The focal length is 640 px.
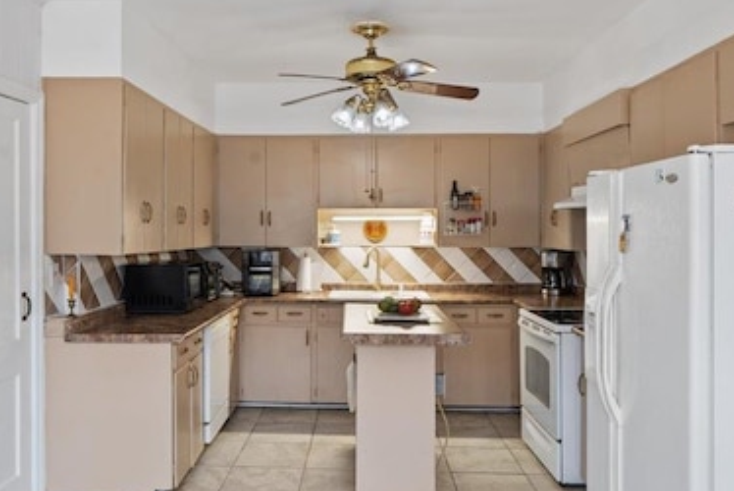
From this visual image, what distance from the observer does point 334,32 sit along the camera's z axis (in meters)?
3.87

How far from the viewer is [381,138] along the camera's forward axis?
5281mm

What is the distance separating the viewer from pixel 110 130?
10.7ft

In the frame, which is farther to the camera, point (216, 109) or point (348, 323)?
point (216, 109)

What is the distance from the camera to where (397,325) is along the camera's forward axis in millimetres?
3370

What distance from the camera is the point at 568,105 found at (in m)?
4.68

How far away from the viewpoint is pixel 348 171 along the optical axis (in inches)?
207

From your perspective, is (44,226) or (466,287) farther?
(466,287)

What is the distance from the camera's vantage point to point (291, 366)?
5.03 meters

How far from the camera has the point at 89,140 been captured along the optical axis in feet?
10.7

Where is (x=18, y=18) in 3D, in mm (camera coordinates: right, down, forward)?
(-1693, -1099, 3055)

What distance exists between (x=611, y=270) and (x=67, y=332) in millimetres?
2629

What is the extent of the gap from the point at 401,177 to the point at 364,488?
2706mm

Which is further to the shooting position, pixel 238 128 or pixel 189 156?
pixel 238 128

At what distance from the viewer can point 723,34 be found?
2732mm

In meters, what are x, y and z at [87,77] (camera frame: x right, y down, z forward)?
(-1.45, -0.86, 3.26)

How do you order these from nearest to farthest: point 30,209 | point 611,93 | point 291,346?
1. point 30,209
2. point 611,93
3. point 291,346

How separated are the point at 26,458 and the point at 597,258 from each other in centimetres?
289

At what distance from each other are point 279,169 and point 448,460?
2.63m

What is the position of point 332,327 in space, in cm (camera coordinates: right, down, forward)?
(-28, 65, 505)

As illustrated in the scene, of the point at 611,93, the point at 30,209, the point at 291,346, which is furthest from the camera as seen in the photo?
the point at 291,346

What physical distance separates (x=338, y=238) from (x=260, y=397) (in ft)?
4.68

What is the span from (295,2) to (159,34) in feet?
3.36
